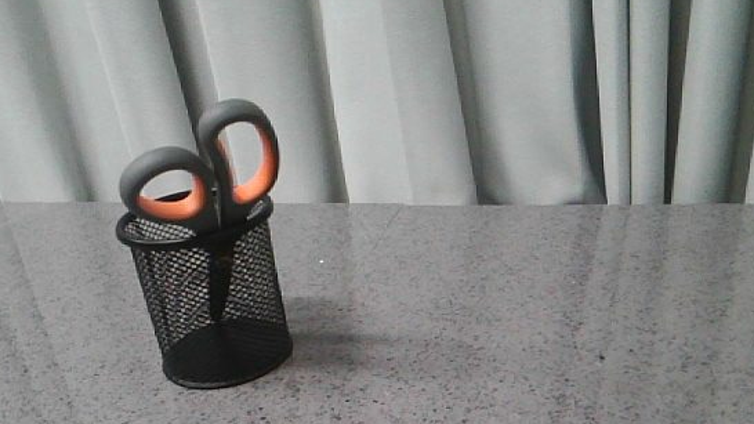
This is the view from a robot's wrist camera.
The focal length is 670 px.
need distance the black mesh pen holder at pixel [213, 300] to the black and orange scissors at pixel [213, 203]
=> 6.3 cm
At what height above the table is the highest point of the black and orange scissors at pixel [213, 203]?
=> 16.3 cm
